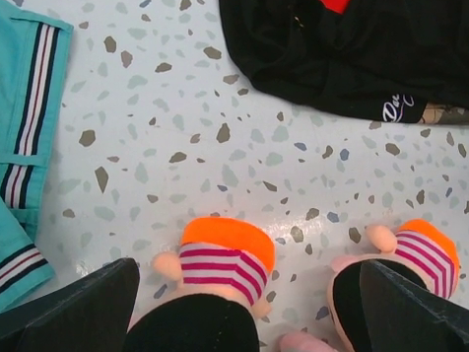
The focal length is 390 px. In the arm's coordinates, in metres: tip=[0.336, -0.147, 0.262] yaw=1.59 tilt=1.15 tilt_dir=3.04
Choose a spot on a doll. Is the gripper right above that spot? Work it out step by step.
Doll: at (194, 350)
Going straight down, the gripper lands at: (201, 295)
Gap right in the picture ≈ -0.005 m
Gap up in the picture ≈ -0.040 m
Picture right, in the arm's axes = (cos(yaw), sin(yaw)) = (cos(1.59), sin(1.59)) = (-0.019, 1.000)
Picture up, in the arm's axes = (-sin(yaw), cos(yaw)) = (-1.000, -0.019)
Move = gap right × picture right + gap up × picture up = -0.005 × (-0.019, 1.000) + (-0.040) × (-1.000, -0.019) = (0.040, -0.004) m
Goal = tip + move = (0.336, -0.147) + (0.040, -0.004) = (0.376, -0.151) m
Length of the move = √(0.040² + (-0.004)²) = 0.040 m
Lined up (within 0.02 m)? 0.040 ≥ 0.02, so no
